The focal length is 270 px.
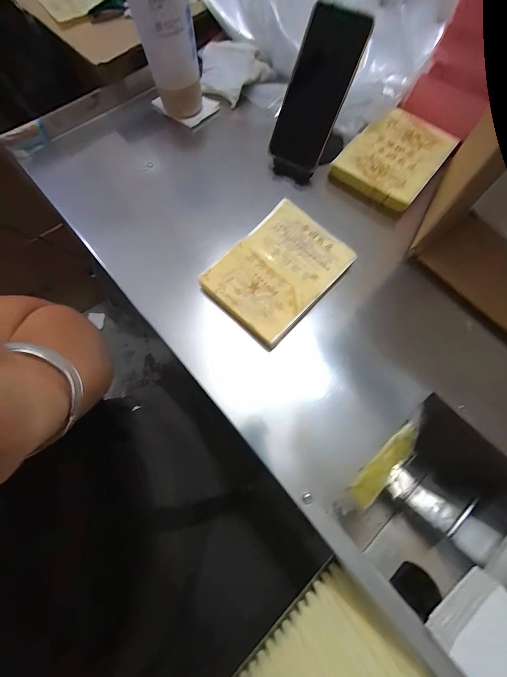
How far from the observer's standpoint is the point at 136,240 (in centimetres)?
61.7

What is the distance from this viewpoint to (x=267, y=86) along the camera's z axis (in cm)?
45.5

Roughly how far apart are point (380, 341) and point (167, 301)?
55.4cm

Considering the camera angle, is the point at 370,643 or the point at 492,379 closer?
the point at 370,643

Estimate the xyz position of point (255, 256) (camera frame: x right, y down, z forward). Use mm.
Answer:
(2, -103, 331)

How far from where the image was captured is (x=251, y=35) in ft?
1.470

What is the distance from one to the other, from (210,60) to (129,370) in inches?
36.57

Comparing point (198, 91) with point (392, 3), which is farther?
point (392, 3)

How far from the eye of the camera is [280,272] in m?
0.328

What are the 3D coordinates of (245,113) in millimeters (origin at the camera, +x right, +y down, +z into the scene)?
(-15, -391, 461)

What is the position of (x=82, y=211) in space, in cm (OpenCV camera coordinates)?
(-33.9, -25.0, 52.4)

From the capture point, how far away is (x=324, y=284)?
32.1 cm

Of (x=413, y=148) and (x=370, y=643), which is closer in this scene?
(x=370, y=643)

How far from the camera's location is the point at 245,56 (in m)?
0.444

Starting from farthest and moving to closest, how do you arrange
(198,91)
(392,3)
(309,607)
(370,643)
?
1. (392,3)
2. (198,91)
3. (309,607)
4. (370,643)

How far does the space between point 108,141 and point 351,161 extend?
426mm

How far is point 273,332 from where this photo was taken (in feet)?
0.988

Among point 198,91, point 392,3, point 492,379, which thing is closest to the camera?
point 492,379

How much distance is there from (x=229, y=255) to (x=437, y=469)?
45.1 centimetres

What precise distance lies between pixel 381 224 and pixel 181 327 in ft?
1.887

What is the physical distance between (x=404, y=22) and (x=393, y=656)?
915 mm

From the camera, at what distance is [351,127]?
0.404m

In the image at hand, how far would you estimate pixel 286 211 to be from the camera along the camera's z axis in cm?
34.9
